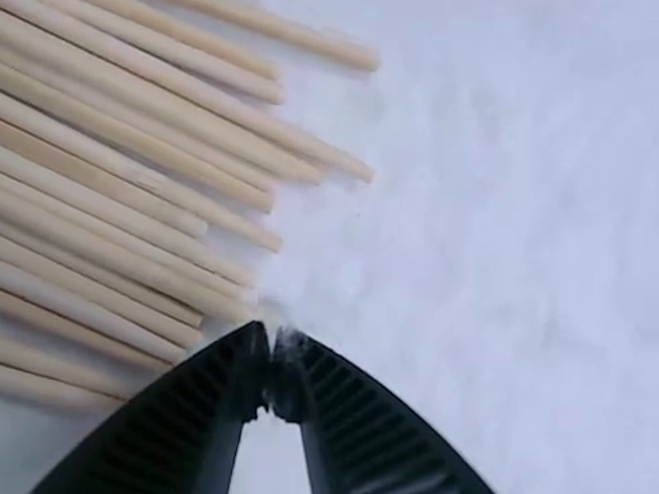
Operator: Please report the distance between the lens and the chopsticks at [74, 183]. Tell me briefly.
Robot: Close to 15.3 cm.
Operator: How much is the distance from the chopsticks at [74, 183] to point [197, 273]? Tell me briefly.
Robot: Close to 3.8 cm.
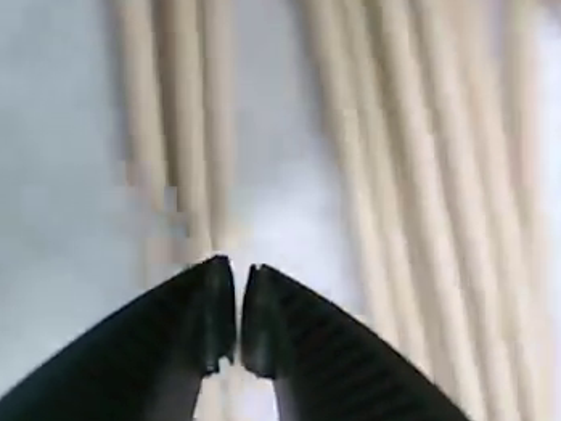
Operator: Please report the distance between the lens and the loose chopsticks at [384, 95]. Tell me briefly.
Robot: Close to 13.4 cm.
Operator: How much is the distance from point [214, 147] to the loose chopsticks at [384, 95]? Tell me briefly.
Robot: Close to 3.4 cm.
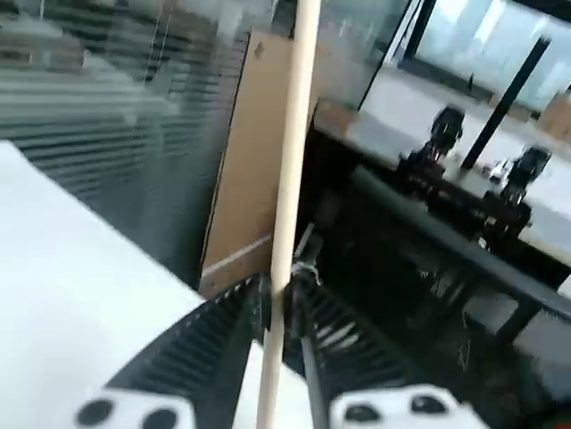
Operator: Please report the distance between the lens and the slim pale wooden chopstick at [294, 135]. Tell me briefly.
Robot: Close to 12.9 cm.
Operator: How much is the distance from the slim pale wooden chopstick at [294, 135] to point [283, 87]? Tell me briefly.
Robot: Close to 105.1 cm.
